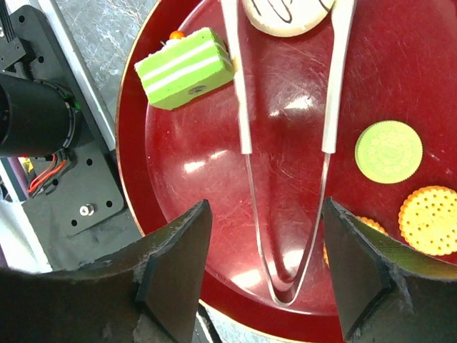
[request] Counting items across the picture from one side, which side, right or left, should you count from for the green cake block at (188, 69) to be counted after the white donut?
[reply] Right.
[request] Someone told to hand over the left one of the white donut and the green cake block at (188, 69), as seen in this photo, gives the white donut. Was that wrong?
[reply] Yes.
